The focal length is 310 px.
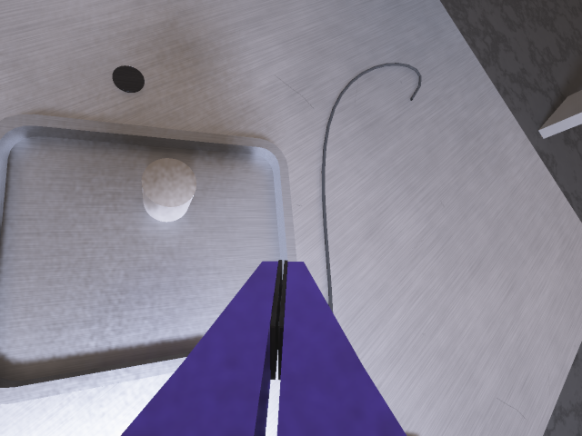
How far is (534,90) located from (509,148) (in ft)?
6.912

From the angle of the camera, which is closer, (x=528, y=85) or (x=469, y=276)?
(x=469, y=276)

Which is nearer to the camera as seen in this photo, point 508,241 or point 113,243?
point 113,243

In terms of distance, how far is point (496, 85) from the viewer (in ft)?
5.902

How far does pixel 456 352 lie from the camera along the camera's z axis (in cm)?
30.7

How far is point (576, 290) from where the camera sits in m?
0.412

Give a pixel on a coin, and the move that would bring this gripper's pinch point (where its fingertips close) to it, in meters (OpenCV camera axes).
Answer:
(128, 79), offset (-0.119, -0.126, 0.123)

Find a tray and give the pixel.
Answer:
(118,261)

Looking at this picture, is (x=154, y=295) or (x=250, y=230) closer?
(x=154, y=295)

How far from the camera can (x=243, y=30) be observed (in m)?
0.288

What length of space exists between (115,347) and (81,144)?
0.444ft

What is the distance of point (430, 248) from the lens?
0.323 m

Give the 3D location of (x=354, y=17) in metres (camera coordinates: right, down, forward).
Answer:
(0.072, -0.227, 0.353)

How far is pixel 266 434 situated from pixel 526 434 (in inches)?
11.26

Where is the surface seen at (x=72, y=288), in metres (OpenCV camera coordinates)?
(-0.135, 0.043, 0.192)

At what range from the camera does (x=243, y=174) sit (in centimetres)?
25.4

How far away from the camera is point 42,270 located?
0.188m

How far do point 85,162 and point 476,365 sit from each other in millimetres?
389

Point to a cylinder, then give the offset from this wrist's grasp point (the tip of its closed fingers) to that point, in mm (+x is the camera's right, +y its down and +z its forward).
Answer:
(167, 189), offset (-71, -39, 75)

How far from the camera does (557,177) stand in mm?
1853
